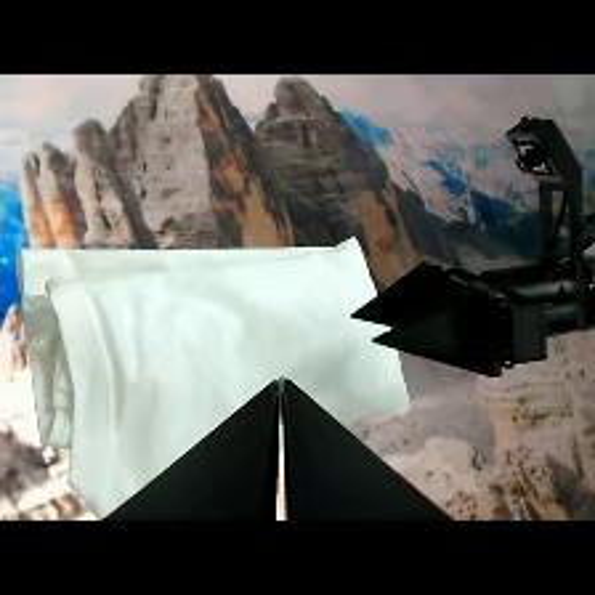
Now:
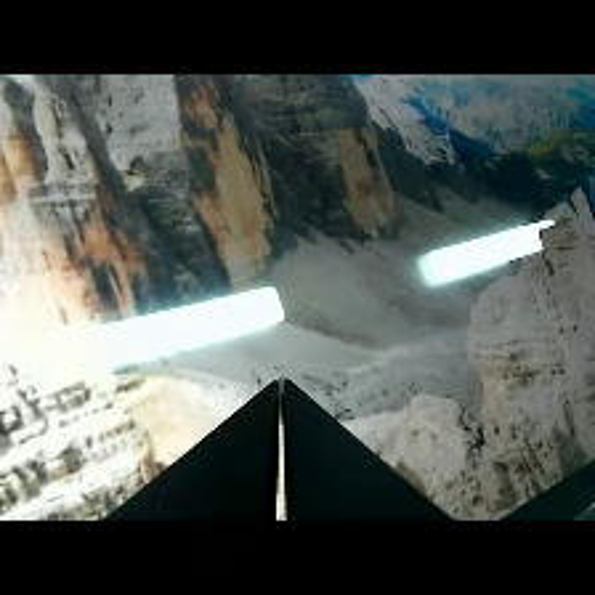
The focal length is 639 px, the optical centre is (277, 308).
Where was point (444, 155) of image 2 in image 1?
[465, 214]
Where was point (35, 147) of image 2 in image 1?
[76, 210]
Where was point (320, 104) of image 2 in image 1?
[341, 168]
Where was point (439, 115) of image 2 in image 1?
[459, 176]
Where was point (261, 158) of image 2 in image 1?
[285, 217]
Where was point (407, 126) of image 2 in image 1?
[428, 187]
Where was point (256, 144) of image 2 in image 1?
[281, 205]
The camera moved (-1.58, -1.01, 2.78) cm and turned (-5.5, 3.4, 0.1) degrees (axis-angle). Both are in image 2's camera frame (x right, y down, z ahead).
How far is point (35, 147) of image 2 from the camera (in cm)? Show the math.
Match in image 1: (76, 210)
Lens distortion: small
Corrected for the turn = (76, 210) rotated by (5.5, -3.4, -0.1) degrees = (29, 144)
Parallax in x = 29 - 35 = -6 px, too small to triangulate
Depth ≈ 57.8 cm
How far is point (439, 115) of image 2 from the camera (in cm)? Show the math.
Match in image 1: (459, 176)
Lens distortion: small
Corrected for the turn = (459, 176) rotated by (5.5, -3.4, -0.1) degrees = (422, 113)
Parallax in x = 422 - 439 = -17 px
Pixels from centre = 422 - 277 = 145 px
Depth = (focal length × move right - pixels from centre × move ahead) / parallax = (639 × (-1.58) - 145 × 2.78) / (-17) = (-1009.62 - 403.1) / (-17) = -1412.72 / (-17) = 83.1 cm
